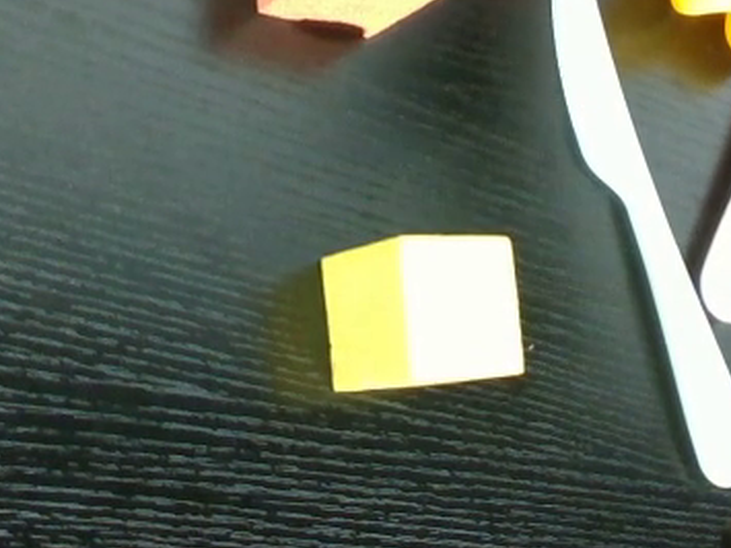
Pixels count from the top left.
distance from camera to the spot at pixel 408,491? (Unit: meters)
0.345
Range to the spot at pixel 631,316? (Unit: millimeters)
405
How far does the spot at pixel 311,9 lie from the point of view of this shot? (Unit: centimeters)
34.5
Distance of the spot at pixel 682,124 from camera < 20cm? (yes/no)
No
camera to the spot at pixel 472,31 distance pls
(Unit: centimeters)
39.0
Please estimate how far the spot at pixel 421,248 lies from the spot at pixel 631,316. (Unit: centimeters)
11.8
